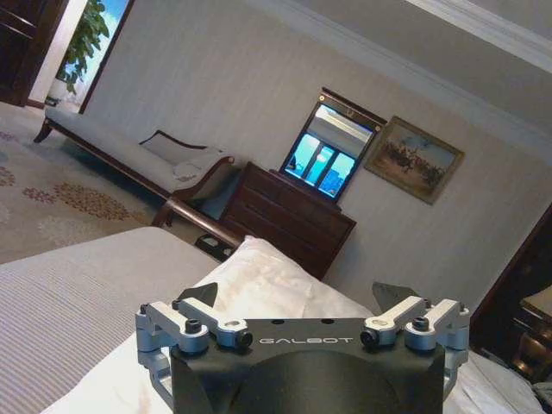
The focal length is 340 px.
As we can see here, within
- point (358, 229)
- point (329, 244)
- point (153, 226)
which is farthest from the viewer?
point (358, 229)

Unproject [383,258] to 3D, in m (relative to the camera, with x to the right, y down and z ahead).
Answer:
(1.105, 0.476, 3.593)

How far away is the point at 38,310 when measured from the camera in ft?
2.695

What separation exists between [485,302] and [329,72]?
9.155 feet

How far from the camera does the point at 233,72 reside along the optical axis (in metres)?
3.616

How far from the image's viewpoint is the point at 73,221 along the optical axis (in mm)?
2247

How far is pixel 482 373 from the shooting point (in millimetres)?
1469

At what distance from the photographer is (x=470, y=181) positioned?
3.418m

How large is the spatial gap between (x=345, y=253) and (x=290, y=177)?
99.9 cm

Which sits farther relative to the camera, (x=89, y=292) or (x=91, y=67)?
(x=91, y=67)

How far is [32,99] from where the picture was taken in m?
4.135

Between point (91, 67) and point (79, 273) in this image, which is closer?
point (79, 273)

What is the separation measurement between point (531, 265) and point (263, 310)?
10.913 ft

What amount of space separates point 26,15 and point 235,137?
253.2 cm

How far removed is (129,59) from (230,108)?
1.273 metres

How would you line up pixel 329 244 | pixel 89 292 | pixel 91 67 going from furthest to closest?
pixel 91 67
pixel 329 244
pixel 89 292

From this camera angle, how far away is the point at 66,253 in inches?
43.31

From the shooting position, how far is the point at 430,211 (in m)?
3.492

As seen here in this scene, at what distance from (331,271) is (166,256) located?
248.1cm

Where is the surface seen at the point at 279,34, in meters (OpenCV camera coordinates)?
(0.005, -1.863, 3.518)

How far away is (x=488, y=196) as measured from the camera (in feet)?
11.177

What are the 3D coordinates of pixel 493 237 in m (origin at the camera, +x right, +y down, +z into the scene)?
(2.177, 0.246, 3.429)

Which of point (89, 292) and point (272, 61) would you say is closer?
point (89, 292)
